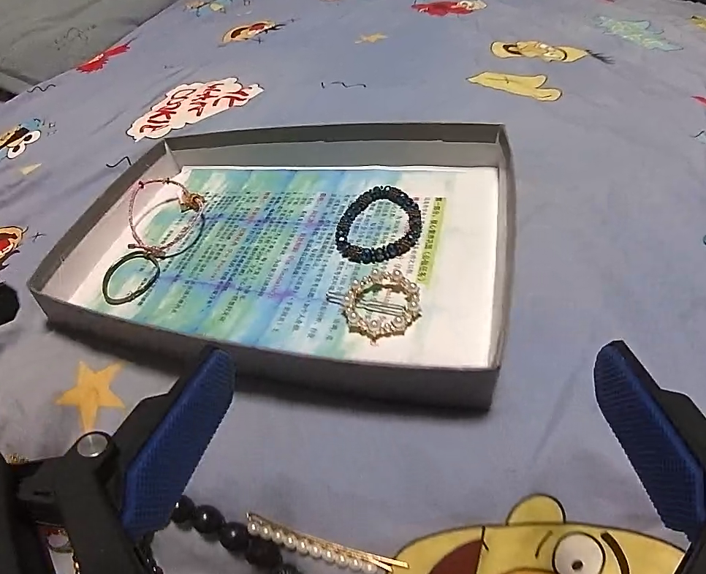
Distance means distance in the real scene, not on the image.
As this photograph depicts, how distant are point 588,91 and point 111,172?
494 mm

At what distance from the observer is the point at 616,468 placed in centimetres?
14.9

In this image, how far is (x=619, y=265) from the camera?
0.23 m

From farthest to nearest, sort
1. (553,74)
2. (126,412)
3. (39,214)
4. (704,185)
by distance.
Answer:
1. (553,74)
2. (39,214)
3. (704,185)
4. (126,412)

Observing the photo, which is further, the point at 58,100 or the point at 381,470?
the point at 58,100

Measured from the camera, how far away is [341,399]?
196 millimetres

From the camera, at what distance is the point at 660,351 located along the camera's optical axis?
18.4 cm

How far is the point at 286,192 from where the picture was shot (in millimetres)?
322

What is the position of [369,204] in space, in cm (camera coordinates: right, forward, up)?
(1.1, 29.5, 5.5)

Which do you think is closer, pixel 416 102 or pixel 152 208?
pixel 152 208

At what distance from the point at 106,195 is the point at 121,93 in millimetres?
332

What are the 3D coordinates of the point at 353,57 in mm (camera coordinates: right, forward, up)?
(-5, 517, 288)

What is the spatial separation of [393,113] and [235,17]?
23.58 inches

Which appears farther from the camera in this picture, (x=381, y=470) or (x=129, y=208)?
(x=129, y=208)

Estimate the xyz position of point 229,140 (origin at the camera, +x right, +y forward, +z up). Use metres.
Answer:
(-0.104, 0.348, 0.117)

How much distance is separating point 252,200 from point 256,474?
205 mm

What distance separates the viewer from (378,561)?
0.16 metres

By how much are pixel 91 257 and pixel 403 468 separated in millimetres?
270

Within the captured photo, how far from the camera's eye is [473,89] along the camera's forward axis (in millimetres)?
407

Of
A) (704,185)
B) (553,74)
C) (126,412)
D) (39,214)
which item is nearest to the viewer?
(126,412)

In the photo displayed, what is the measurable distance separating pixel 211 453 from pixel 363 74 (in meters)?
0.43

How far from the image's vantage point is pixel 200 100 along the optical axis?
1.572ft

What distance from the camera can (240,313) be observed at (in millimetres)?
249
